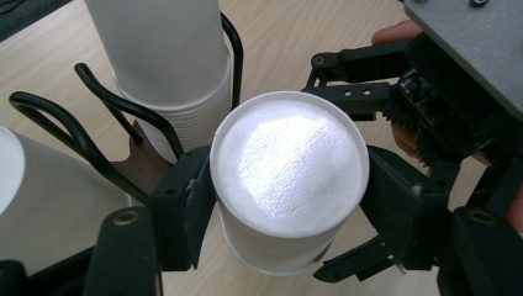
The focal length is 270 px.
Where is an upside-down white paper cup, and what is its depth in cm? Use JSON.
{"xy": [290, 179], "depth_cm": 8.1}
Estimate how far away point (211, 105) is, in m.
0.18
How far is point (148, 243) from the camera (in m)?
0.06
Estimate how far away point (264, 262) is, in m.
0.10
